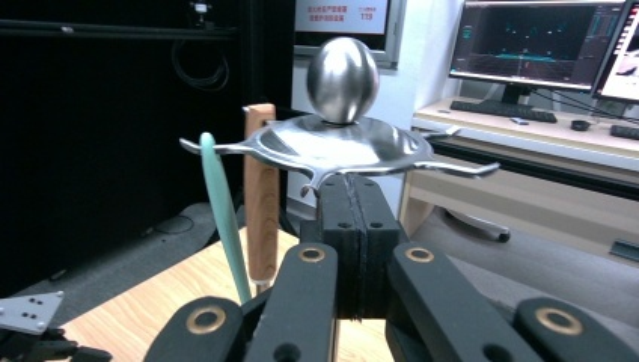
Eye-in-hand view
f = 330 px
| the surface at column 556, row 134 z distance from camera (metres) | 1.19 |
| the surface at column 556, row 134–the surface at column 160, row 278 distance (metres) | 1.36 |
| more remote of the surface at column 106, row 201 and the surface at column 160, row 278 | surface at column 106, row 201 |
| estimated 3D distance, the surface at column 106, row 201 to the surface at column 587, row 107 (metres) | 2.35 |
